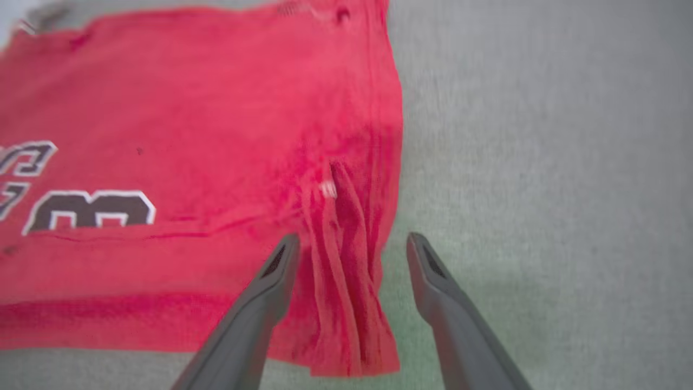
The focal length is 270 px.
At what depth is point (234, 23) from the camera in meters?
0.187

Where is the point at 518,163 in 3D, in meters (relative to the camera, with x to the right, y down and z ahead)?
(0.104, -0.018, 0.158)

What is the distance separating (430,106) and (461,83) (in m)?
0.029

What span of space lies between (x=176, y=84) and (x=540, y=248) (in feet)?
0.791

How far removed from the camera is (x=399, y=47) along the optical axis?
0.612 feet

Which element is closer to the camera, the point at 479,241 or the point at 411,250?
the point at 411,250

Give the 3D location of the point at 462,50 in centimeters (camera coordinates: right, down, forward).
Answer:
(8.2, -10.1, 18.4)

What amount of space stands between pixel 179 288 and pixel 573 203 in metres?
0.223

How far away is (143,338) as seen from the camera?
14.6 centimetres

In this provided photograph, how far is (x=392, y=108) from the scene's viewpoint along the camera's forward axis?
0.527ft

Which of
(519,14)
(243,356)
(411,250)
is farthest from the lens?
(519,14)

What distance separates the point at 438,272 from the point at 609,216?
0.138 metres

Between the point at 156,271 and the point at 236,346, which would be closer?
the point at 236,346

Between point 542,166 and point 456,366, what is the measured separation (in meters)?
0.145

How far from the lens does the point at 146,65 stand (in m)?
0.179

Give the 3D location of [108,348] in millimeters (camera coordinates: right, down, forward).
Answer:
(-135, 88, 146)

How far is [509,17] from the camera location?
195 mm

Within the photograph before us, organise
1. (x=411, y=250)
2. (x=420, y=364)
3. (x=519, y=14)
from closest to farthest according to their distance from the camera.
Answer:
(x=411, y=250)
(x=420, y=364)
(x=519, y=14)

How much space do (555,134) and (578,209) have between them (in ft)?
0.159

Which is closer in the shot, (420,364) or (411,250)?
(411,250)

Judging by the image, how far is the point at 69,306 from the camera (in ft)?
0.469

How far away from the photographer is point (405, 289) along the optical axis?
0.467ft

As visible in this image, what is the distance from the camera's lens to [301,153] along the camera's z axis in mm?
151
